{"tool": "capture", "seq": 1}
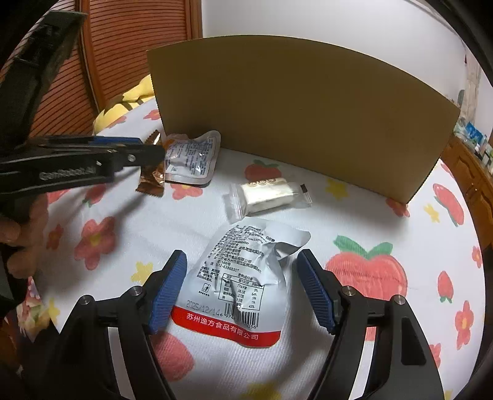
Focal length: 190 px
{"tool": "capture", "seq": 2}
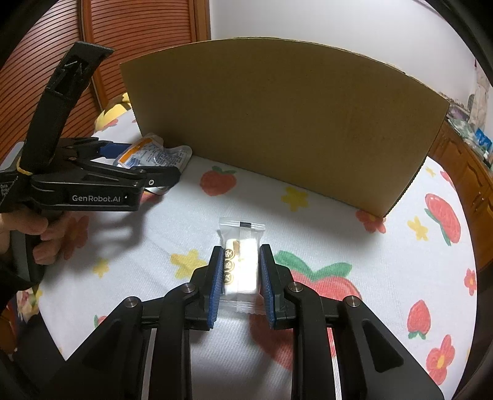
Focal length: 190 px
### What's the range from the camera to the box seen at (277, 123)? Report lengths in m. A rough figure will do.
0.13 m.

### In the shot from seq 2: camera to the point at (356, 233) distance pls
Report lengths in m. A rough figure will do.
0.14 m.

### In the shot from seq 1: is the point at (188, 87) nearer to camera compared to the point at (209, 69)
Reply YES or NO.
NO.

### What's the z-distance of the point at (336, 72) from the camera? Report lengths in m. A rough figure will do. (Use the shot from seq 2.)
0.08 m.

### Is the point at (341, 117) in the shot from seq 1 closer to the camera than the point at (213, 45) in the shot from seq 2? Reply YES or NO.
NO.

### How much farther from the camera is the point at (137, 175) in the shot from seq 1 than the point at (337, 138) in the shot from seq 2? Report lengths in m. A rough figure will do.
0.07 m.

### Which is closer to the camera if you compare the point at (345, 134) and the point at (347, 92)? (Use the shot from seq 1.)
The point at (347, 92).

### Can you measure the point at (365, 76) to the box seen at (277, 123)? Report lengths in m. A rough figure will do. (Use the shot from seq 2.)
0.07 m.

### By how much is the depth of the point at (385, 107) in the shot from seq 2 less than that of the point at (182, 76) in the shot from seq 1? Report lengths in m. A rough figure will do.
0.07 m.

